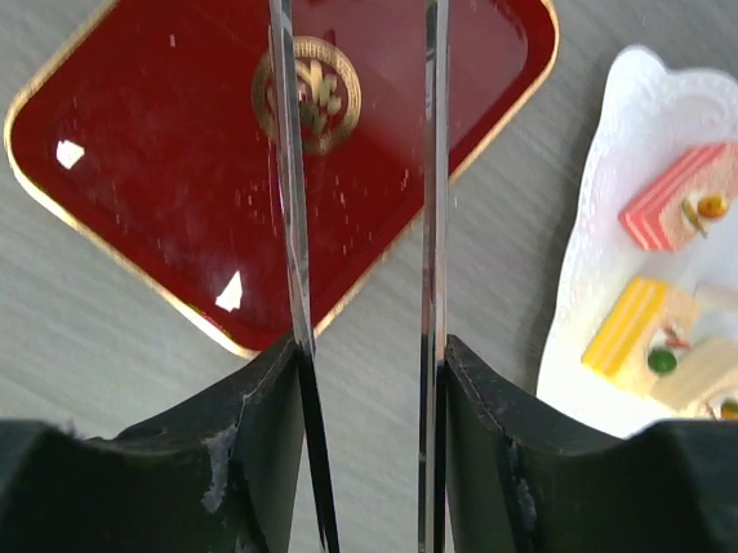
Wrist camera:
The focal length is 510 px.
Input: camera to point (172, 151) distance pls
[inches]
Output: 10
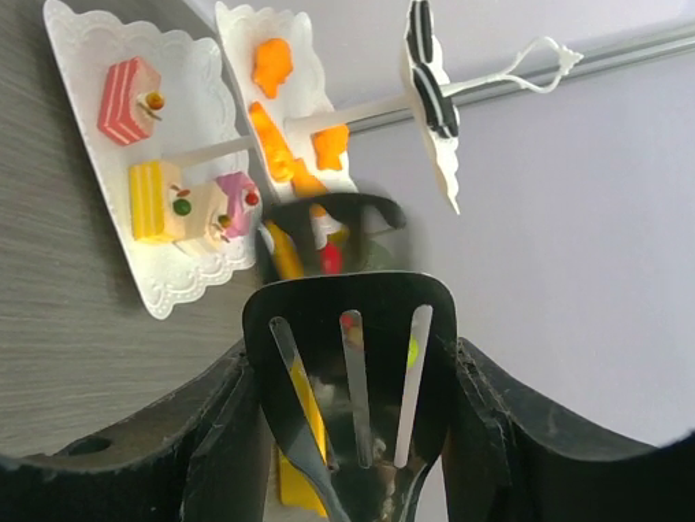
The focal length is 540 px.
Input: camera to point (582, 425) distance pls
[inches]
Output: 3
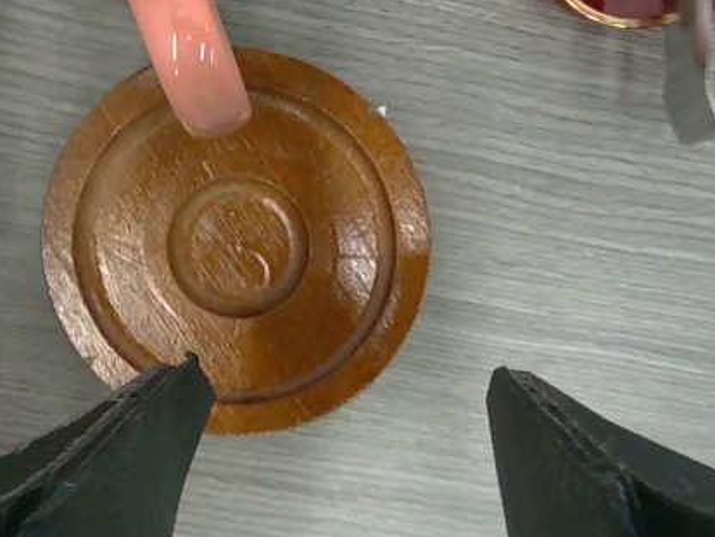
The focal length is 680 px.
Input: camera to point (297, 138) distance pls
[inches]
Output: 8
